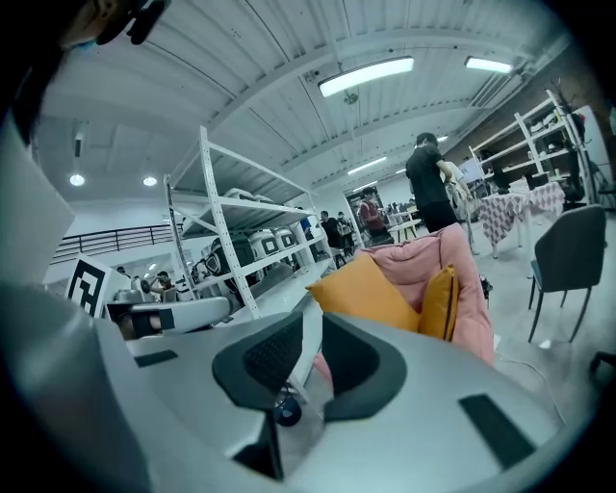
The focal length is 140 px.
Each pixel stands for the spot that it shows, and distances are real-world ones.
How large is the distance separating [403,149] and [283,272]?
5.13m

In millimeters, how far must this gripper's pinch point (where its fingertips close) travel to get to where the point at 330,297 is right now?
532

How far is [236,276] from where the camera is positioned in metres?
0.66

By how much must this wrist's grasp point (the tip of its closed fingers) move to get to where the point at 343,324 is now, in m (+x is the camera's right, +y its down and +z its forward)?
(0.028, 0.005, -0.013)

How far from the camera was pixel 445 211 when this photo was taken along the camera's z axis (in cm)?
107.7

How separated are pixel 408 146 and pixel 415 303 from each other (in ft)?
17.38

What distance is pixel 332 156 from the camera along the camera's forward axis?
3.48 meters

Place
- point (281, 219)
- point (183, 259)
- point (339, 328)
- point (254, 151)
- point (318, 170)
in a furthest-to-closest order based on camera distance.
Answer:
point (318, 170)
point (254, 151)
point (281, 219)
point (183, 259)
point (339, 328)

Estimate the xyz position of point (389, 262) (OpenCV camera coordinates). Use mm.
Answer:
(423, 109, 753)

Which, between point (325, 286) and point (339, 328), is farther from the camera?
point (325, 286)

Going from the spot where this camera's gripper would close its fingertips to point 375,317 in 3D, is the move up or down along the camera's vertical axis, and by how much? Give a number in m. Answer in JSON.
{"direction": "down", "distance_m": 0.250}

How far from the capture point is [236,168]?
3.597ft

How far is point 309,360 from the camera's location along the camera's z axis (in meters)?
0.95

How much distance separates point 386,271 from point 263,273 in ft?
4.91

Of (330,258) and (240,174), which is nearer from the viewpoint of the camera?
(240,174)

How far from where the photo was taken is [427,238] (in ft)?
2.11

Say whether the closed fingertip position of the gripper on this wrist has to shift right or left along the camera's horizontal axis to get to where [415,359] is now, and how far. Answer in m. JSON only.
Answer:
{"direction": "right", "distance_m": 0.055}

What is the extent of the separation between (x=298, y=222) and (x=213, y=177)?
202.2 cm

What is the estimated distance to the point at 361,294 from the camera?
0.60 m

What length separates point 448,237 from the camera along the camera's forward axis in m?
0.54

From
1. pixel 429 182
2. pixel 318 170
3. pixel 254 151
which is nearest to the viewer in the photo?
pixel 429 182

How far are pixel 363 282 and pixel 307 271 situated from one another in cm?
146.9

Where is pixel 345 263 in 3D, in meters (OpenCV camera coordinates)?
(0.531, 0.343, 2.390)

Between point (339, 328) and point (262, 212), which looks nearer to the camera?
point (339, 328)

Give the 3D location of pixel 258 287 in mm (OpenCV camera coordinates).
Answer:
(-670, 543, 1665)

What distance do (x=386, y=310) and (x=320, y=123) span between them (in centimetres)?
288.9

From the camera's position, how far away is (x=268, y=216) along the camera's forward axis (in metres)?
1.49
